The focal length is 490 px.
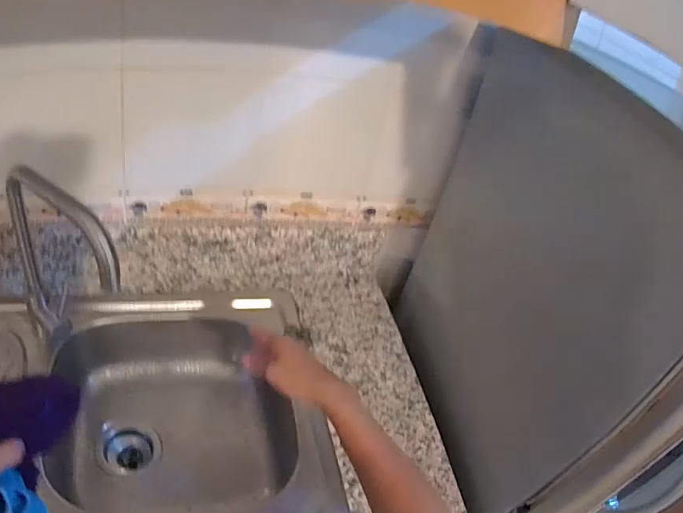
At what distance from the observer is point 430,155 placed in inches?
32.50

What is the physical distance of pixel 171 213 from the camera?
76.7 centimetres

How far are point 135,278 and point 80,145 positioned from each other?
25.8 cm

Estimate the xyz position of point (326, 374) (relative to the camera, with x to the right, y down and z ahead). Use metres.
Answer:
(-0.014, 0.121, 0.493)

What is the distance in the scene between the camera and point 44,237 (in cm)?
70.3

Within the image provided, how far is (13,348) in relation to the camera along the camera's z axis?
2.037 feet

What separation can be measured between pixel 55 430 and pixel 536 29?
601mm

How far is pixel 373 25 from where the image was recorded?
0.62 meters

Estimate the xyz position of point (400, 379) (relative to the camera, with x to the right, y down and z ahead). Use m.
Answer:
(0.100, 0.198, 0.777)

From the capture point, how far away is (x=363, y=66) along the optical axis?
681 mm

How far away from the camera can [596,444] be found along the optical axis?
471 millimetres

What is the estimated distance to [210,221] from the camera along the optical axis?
2.615ft

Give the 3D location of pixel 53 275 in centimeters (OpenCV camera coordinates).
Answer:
(-50.0, 2.7, 74.2)

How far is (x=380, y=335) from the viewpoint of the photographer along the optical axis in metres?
0.84
